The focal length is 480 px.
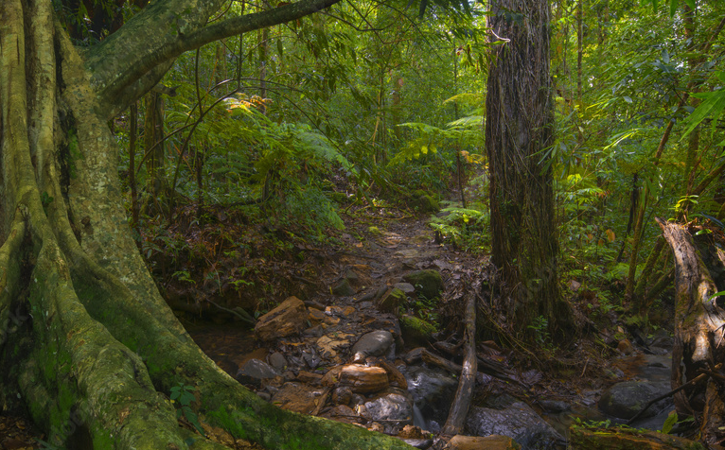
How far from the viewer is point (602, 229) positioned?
907 cm

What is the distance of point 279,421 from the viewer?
9.38ft

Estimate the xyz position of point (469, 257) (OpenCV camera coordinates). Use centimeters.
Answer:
(196, 60, 893)

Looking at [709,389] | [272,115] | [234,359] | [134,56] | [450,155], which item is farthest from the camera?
[450,155]

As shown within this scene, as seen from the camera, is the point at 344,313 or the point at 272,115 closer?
the point at 344,313

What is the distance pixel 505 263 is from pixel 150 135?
5.12m

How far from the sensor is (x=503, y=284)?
20.7 feet

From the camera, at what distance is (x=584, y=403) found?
18.2 feet

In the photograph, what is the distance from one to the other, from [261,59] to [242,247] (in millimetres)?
2537

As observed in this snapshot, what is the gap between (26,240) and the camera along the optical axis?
2956mm

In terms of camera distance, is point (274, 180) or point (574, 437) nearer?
point (574, 437)

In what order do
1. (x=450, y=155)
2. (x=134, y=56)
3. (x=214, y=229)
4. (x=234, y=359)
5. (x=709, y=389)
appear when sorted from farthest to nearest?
(x=450, y=155)
(x=214, y=229)
(x=234, y=359)
(x=709, y=389)
(x=134, y=56)

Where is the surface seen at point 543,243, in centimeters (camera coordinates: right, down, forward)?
(227, 23, 617)

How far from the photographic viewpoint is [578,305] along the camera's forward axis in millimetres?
6808

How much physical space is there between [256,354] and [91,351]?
3.26 metres

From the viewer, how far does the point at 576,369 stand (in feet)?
19.7

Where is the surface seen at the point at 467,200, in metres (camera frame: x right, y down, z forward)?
(3.06, -0.71, 14.33)

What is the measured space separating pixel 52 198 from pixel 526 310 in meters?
5.30

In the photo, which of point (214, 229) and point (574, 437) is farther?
point (214, 229)

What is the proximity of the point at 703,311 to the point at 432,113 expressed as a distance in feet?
37.7

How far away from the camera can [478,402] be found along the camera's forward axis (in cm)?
529

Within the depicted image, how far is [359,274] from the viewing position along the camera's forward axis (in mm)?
7985

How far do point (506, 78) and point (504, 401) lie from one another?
12.7 feet
